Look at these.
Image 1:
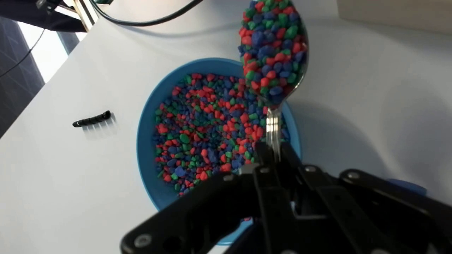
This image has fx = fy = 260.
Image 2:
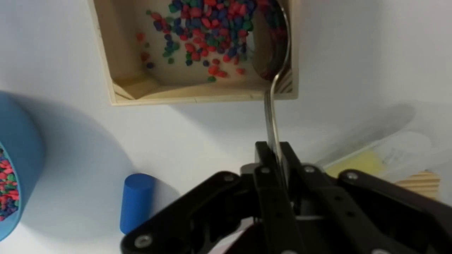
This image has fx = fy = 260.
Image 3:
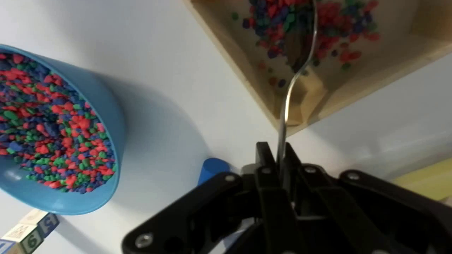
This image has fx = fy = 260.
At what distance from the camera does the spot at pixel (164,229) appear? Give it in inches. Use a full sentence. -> The distance from the camera to the spot at pixel (164,229) is 3 inches.
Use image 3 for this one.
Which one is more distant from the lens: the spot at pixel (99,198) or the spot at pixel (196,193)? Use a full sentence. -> Of the pair the spot at pixel (99,198) and the spot at pixel (196,193), the one farther out is the spot at pixel (99,198).
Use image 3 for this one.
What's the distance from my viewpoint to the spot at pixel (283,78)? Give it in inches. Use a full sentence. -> The spot at pixel (283,78) is at a depth of 9 inches.
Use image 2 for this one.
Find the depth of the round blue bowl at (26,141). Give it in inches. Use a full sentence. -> The depth of the round blue bowl at (26,141) is 9 inches.
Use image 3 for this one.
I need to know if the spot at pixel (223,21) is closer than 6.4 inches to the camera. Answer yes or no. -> No
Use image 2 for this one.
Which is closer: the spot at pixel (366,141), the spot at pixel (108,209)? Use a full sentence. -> Looking at the spot at pixel (366,141) and the spot at pixel (108,209), the camera sits closer to the spot at pixel (366,141).
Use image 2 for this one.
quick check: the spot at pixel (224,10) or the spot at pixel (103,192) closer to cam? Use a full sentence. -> Of the spot at pixel (103,192) and the spot at pixel (224,10), the one nearer the lens is the spot at pixel (224,10).
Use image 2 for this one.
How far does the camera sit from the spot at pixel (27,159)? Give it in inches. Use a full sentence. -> The camera is separated from the spot at pixel (27,159) by 9 inches.
